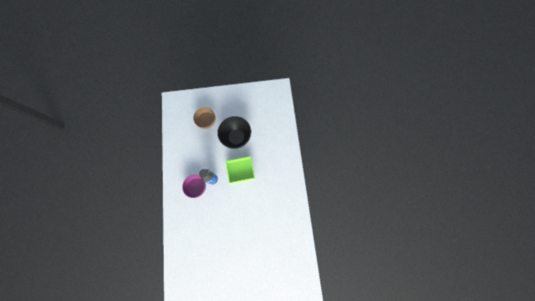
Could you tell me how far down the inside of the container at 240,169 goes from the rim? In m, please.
0.026
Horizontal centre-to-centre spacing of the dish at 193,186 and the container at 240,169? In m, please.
0.186
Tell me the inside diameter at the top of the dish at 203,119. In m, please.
0.087
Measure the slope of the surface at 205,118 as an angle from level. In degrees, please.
1
